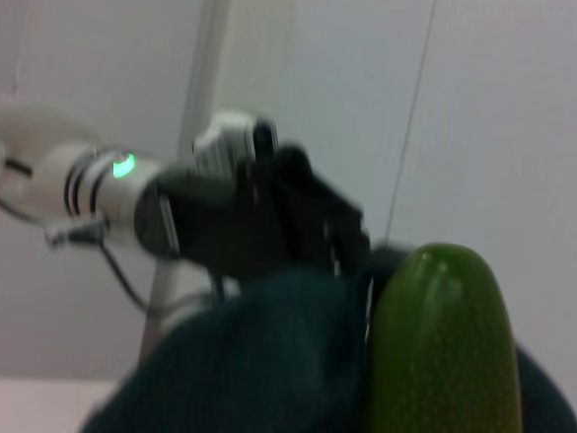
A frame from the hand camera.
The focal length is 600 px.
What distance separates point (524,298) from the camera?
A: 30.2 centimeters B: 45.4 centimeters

B

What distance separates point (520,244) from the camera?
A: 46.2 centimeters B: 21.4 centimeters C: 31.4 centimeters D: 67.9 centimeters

A

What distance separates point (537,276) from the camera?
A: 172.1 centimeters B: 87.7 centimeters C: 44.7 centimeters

C

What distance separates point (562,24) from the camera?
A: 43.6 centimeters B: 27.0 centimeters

A

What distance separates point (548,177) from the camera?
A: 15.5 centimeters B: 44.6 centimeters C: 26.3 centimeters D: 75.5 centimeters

B

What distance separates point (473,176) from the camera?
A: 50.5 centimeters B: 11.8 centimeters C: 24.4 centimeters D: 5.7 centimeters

A

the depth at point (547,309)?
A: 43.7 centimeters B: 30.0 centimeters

A

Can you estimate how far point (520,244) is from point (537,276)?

2.9 centimeters

